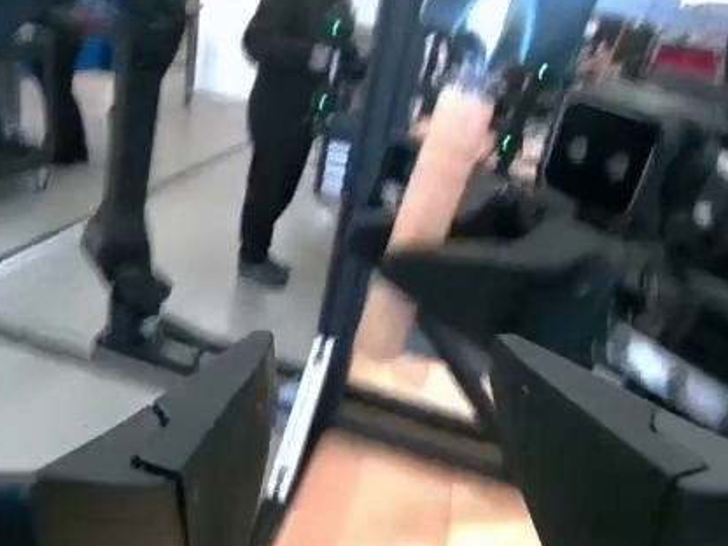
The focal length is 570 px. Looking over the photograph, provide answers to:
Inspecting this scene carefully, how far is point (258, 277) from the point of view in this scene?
2.521 m

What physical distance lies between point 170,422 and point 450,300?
4.51 inches

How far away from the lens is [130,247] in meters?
0.585

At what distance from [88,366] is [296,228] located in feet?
5.036

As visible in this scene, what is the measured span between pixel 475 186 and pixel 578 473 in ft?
0.495

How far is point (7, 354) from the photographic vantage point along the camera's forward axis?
179.5cm

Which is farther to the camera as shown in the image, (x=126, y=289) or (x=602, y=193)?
(x=126, y=289)

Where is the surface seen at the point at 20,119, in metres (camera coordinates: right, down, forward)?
(-1.973, -0.878, 3.129)

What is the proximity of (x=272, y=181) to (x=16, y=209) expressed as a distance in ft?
4.793

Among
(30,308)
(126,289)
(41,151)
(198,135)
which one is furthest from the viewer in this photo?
(198,135)

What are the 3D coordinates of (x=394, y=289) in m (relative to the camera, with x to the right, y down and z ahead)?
(0.009, 0.005, 0.167)

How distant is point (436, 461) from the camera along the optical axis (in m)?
0.606

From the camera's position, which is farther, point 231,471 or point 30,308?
point 30,308

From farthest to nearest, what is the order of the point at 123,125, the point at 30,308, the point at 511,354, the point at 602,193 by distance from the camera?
the point at 30,308, the point at 123,125, the point at 602,193, the point at 511,354

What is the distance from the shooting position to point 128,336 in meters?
0.640

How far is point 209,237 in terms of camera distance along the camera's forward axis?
285.7cm

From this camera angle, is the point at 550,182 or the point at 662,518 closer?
the point at 662,518

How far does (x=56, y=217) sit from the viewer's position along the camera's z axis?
2.768 m

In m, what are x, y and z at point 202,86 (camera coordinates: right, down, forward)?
(-1.518, -1.746, 5.206)

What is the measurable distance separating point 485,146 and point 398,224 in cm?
3.4

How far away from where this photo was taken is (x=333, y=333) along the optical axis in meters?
0.574

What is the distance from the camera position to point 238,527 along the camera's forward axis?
0.083 metres

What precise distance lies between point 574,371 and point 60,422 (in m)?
1.791
